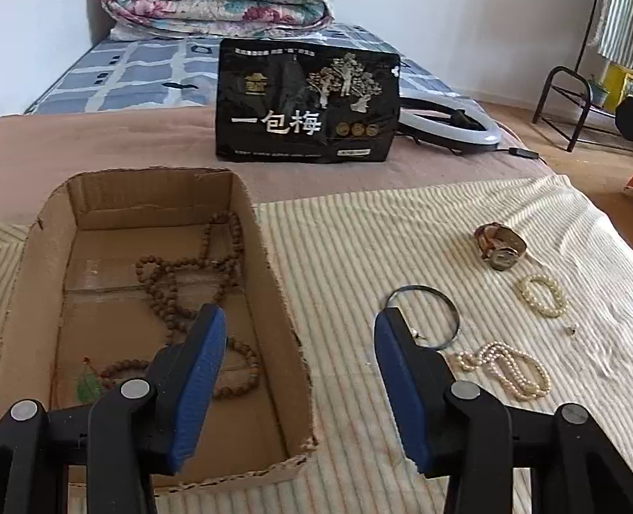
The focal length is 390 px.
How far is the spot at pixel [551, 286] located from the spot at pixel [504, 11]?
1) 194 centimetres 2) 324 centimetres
1) 194 centimetres
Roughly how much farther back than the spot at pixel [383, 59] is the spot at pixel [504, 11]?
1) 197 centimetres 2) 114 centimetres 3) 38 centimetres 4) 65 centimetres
2) 114 centimetres
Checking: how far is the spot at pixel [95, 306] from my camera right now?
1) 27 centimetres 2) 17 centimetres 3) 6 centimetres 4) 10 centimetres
1) 27 centimetres
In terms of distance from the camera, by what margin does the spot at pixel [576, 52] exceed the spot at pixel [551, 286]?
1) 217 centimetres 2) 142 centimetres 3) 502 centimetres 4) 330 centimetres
2) 142 centimetres
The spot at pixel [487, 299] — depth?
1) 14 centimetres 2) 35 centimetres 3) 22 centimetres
2) 35 centimetres
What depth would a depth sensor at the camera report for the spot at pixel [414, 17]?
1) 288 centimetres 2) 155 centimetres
2) 155 centimetres
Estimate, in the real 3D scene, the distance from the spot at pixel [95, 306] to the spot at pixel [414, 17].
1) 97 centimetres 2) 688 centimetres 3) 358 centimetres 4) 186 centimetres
4) 186 centimetres
